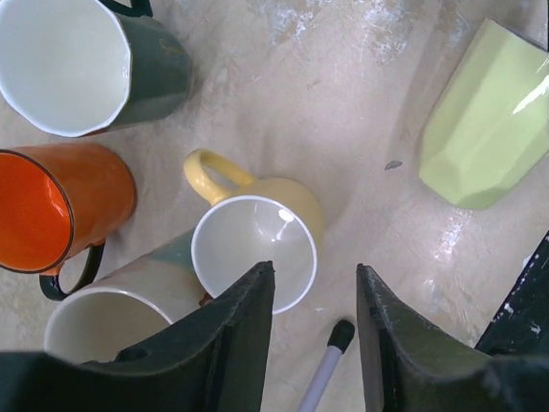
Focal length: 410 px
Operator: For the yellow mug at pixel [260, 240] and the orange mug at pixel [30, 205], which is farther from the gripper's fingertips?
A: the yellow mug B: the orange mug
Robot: B
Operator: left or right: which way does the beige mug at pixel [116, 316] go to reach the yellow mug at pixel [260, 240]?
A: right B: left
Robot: A
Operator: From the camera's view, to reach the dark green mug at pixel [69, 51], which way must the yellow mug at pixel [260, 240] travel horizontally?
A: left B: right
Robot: A
